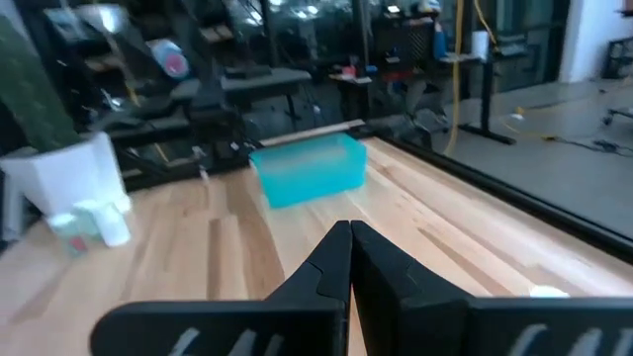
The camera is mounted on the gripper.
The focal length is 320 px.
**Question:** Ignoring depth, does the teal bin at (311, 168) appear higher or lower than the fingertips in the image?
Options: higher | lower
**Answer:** higher

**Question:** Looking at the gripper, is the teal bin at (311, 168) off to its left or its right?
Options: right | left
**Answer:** left

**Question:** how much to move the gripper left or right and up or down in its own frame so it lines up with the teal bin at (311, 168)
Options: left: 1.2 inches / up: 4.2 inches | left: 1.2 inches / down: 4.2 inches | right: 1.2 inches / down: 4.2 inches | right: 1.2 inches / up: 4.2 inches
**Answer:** left: 1.2 inches / down: 4.2 inches

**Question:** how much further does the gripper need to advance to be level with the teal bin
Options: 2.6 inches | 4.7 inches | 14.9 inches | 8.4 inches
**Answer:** 14.9 inches

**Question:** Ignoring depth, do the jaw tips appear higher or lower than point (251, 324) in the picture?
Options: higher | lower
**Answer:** higher

